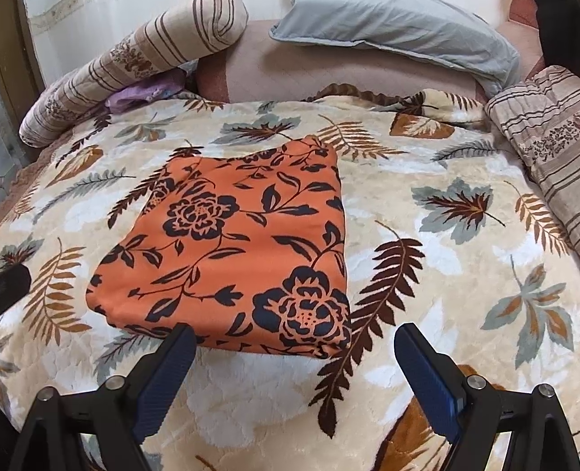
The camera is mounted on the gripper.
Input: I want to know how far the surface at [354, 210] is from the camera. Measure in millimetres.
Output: Approx. 351 millimetres
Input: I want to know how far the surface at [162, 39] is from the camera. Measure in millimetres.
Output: Approx. 419 millimetres
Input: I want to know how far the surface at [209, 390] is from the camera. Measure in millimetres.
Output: Approx. 200 millimetres
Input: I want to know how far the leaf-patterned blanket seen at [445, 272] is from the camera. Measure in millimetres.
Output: Approx. 276 millimetres
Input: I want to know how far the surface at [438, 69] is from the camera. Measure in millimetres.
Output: Approx. 504 millimetres
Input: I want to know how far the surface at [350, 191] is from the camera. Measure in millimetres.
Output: Approx. 376 millimetres
